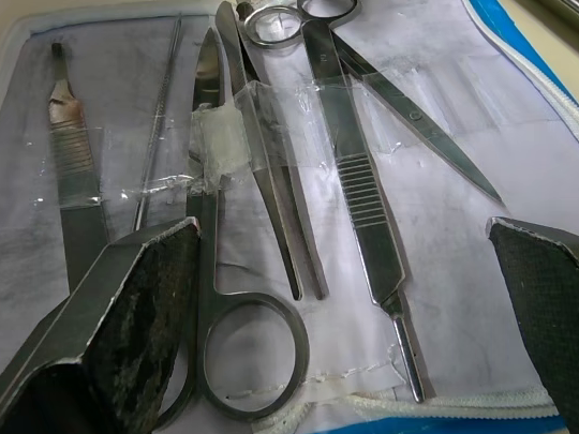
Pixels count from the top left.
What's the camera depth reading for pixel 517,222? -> Roughly 3.7 inches.
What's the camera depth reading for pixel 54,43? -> Roughly 5.9 inches.
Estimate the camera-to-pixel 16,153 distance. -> Roughly 4.7 inches.
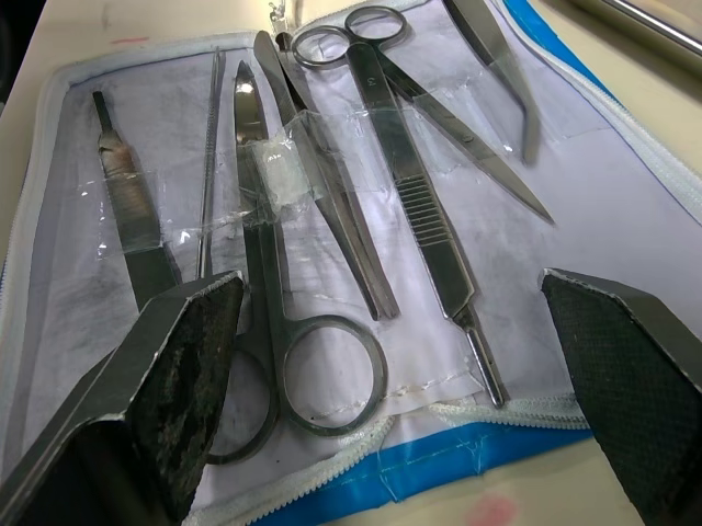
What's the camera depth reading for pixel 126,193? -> Roughly 4.8 inches.
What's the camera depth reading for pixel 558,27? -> Roughly 6.4 inches.
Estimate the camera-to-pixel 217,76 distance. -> Roughly 6.0 inches.
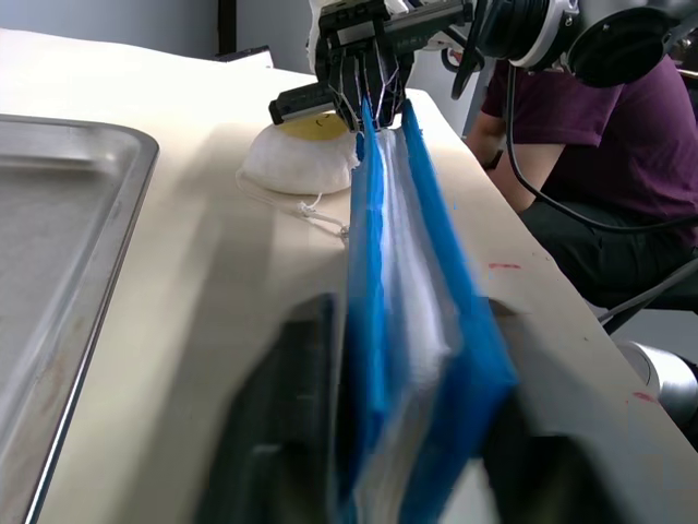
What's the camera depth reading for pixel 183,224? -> Roughly 9.6 inches.
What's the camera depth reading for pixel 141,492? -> Roughly 4.7 inches.
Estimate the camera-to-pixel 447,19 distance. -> Roughly 8.1 inches.
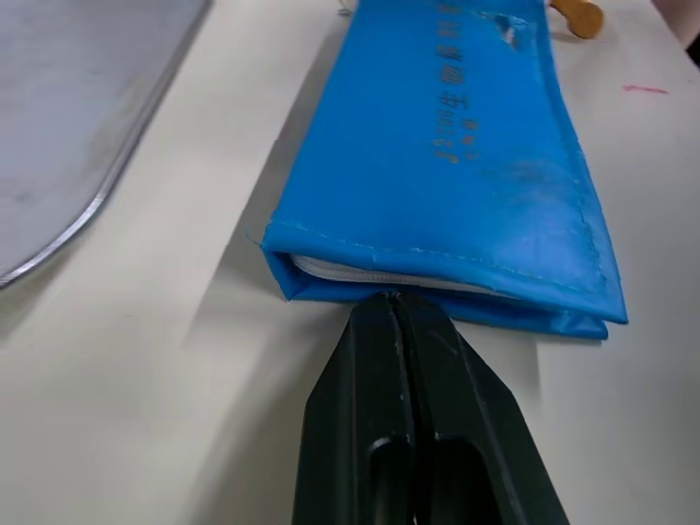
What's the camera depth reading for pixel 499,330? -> Roughly 4.2 inches.
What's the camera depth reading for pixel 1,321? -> Roughly 3.9 inches.
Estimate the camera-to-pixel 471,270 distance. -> Roughly 3.4 inches.
